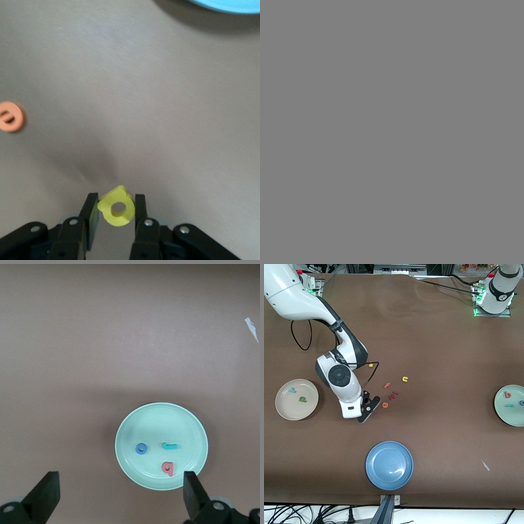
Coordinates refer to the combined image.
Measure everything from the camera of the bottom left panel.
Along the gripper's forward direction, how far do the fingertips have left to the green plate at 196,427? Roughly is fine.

284 mm.

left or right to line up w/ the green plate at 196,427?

Right.

